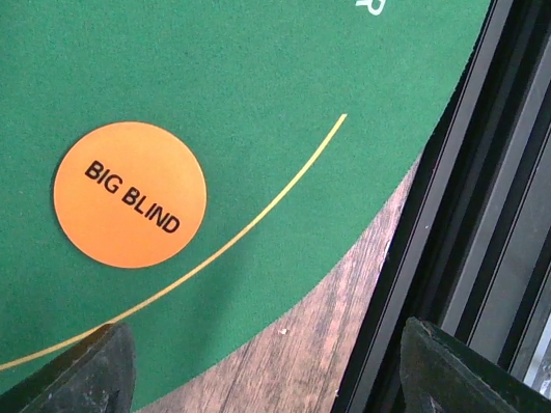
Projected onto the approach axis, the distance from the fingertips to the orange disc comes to 2.0 inches.
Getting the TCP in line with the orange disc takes 1.8 inches to the left and 0.8 inches up.
